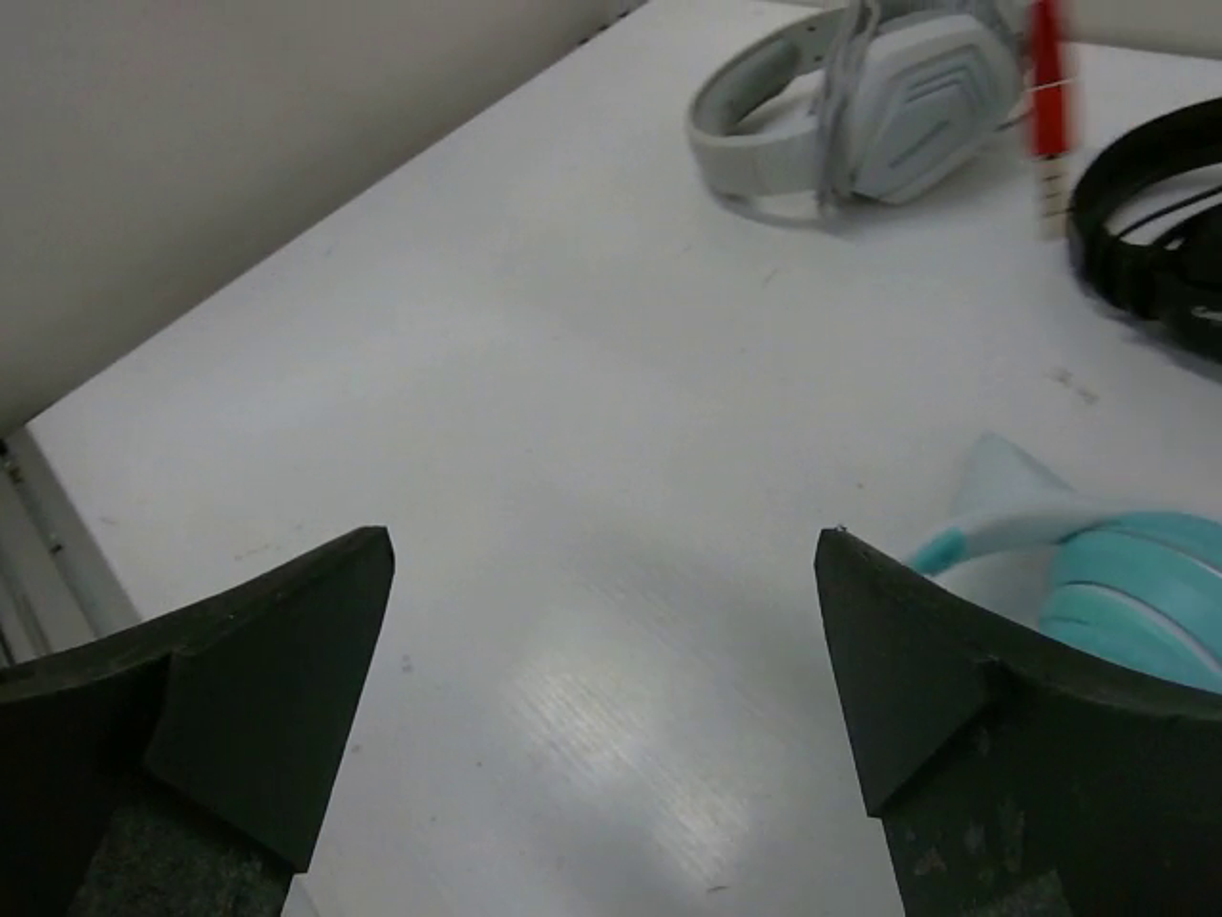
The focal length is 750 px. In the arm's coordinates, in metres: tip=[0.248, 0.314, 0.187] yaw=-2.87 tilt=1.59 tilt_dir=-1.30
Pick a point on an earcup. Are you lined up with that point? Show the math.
Earcup: at (940, 86)
Going straight down, the gripper lands at: (725, 804)
Offset right in the image: about 0.156 m
Offset up in the image: about 0.333 m
Image right, in the arm's axes = (cos(yaw), sin(yaw)) = (cos(-2.87), sin(-2.87)) = (-0.963, -0.268)
Image up, in the arm's axes = (-sin(yaw), cos(yaw)) = (0.268, -0.963)
Move = offset right * image right + offset up * image up = 0.156 * (-0.963, -0.268) + 0.333 * (0.268, -0.963) = (-0.061, -0.362) m
Goal = tip + move = (0.248, 0.314) + (-0.061, -0.362) = (0.187, -0.048) m
Length of the move = sqrt((-0.061)^2 + (-0.362)^2) = 0.367 m
Lined up (within 0.02 m)? 0.367 >= 0.02, so no
